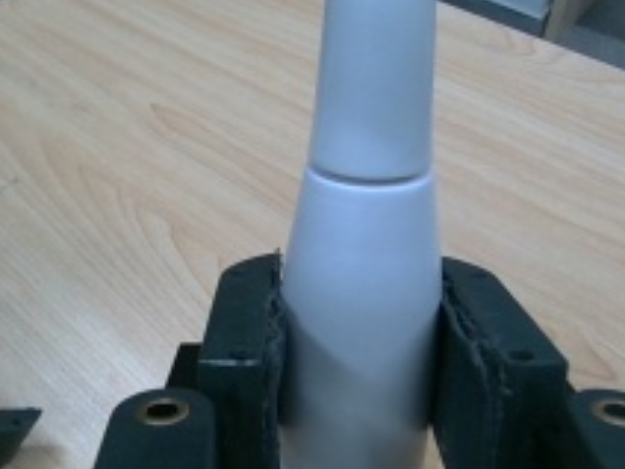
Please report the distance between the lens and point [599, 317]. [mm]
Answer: About 256 millimetres.
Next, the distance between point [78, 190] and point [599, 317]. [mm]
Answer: Looks like 236 millimetres.
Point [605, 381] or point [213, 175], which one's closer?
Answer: point [605, 381]
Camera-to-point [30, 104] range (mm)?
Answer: Roughly 342 millimetres from the viewpoint.
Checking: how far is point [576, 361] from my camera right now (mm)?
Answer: It's about 243 millimetres away.
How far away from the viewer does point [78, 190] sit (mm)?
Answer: 302 millimetres or so.
